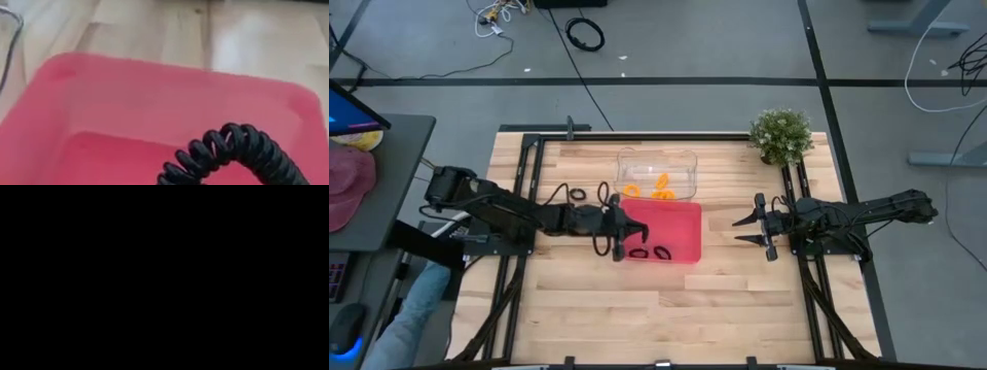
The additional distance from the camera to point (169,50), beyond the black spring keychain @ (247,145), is 33.9 centimeters.
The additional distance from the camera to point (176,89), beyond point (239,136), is 17.9 centimeters.
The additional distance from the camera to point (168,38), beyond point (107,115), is 16.2 centimeters.
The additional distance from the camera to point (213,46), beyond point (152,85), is 17.1 centimeters.
